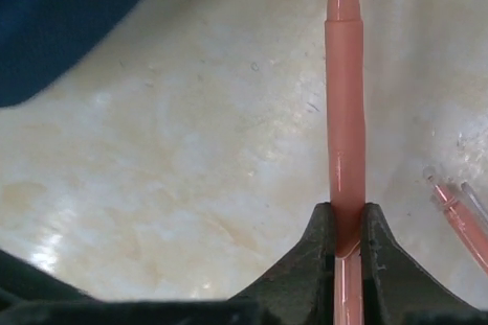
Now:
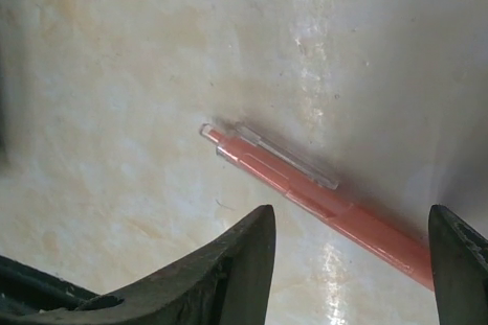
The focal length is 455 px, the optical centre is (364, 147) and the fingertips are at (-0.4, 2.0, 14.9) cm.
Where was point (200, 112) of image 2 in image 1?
[424, 160]
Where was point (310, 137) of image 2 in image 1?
out of view
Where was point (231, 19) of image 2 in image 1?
out of view
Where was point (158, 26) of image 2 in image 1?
[441, 72]
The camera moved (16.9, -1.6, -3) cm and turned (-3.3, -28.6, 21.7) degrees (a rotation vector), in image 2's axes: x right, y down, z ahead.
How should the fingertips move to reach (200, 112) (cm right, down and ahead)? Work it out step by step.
Match in image 1: (424, 160)
Lens distortion: small
Corrected for the turn = (424, 160) rotated by (3.3, 28.6, -21.7) degrees = (685, 56)
Parallax in x = 685 − 200 = 485 px
Pixels from centre = 685 − 364 = 321 px
Depth = (focal length × move right − pixels from centre × move ahead) ÷ parallax = (455 × 16.9 − 321 × (-3)) ÷ 485 = (7689.5 − (-963)) ÷ 485 = 8652.5 ÷ 485 = 17.8 cm
Right of the camera = (x − centre x) × depth ÷ focal length = (200 − 364) × 17.8 ÷ 455 = -6.4 cm
Down from the camera = (y − centre y) × depth ÷ focal length = (112 − 147) × 17.8 ÷ 455 = -1.4 cm
Offset = (right, down, depth) − fingertips = (-6.4, -1.4, 17.8) − (-0.4, 2.0, 14.9) = (-6.0, -3.4, 2.9) cm
Between the fingers? no
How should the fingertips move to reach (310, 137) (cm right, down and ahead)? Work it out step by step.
Match in image 1: out of view, so can't triangulate
Depth ≈ 16.1 cm
Right of the camera = (x − centre x) × depth ÷ focal length = (310 − 364) × 16.1 ÷ 455 = -1.9 cm
Down from the camera = (y − centre y) × depth ÷ focal length = (137 − 147) × 16.1 ÷ 455 = -0.4 cm
Offset = (right, down, depth) − fingertips = (-1.9, -0.4, 16.1) − (-0.4, 2.0, 14.9) = (-1.5, -2.4, 1.2) cm
Between the fingers? no
